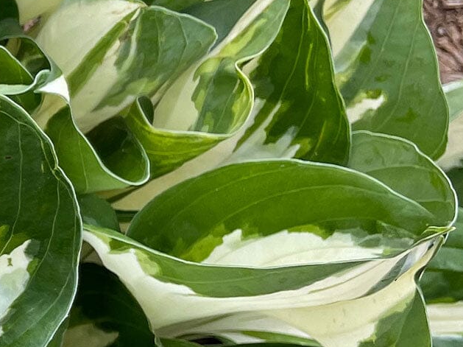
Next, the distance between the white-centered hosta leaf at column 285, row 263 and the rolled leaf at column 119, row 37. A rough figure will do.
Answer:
They're about 4 in apart.
